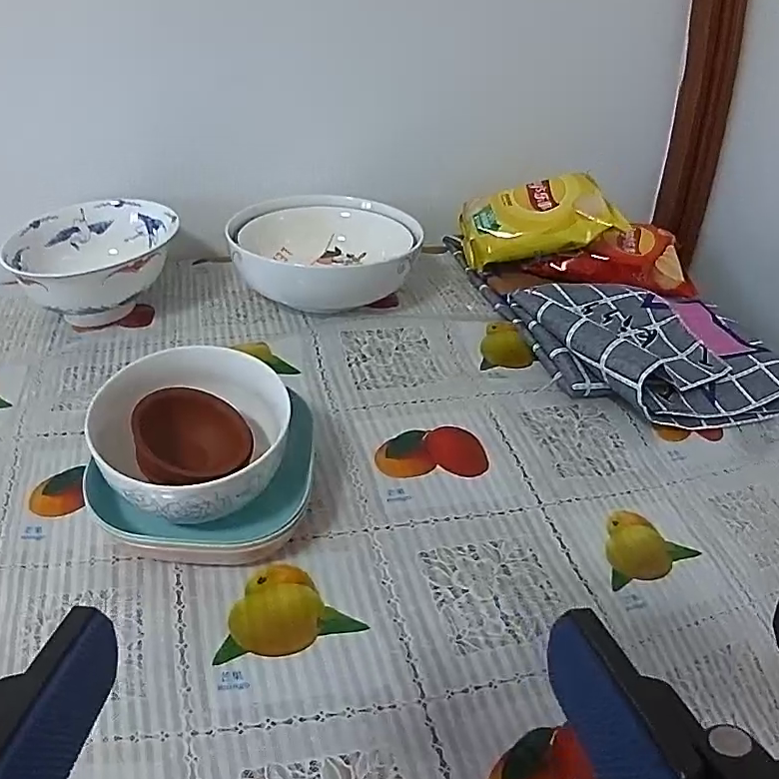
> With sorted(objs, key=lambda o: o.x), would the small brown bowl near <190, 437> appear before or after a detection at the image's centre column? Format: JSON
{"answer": "before"}
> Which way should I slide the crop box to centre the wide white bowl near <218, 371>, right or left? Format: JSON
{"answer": "left"}
